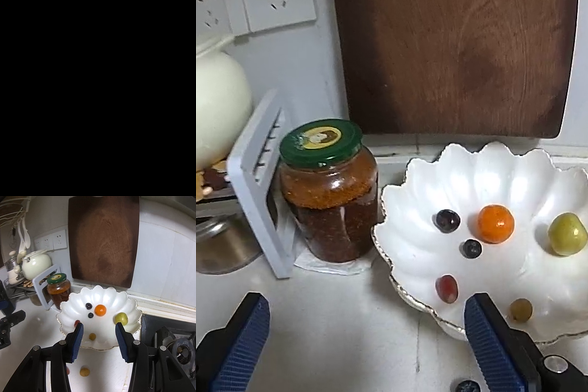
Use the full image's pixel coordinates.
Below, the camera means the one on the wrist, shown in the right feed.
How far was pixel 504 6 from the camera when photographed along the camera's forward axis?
0.979ft

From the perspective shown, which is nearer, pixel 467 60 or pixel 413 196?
pixel 467 60

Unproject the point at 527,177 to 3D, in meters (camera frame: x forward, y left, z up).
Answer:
(0.420, -0.181, 0.026)

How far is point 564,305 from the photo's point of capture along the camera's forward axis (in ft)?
0.98

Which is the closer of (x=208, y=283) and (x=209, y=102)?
(x=209, y=102)

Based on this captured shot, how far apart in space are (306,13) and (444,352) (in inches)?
15.34

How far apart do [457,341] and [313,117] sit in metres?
0.33

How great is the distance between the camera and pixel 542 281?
33.2 cm

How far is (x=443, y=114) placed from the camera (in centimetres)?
38.5

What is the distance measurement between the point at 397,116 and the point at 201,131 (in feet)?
0.73

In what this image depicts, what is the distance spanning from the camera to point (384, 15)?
1.035ft

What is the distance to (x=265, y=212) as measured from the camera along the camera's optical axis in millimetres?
299

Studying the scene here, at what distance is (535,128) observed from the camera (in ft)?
1.26

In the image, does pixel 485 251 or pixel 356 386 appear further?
pixel 485 251

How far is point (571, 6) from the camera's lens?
0.28 metres

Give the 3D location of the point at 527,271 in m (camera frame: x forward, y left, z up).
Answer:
(0.343, -0.152, -0.082)

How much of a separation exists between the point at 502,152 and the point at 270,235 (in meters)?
0.31
